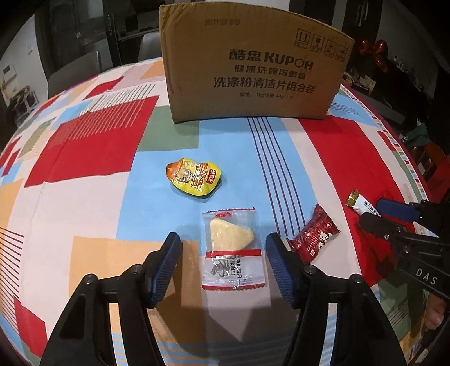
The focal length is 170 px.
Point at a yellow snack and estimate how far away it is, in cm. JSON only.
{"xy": [197, 179], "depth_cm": 14.0}
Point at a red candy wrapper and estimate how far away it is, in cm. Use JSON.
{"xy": [321, 228], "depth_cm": 11.5}
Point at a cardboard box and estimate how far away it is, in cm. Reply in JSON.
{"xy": [233, 58], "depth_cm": 14.0}
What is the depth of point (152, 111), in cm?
22.4
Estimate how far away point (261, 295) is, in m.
0.106
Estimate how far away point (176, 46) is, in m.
0.117
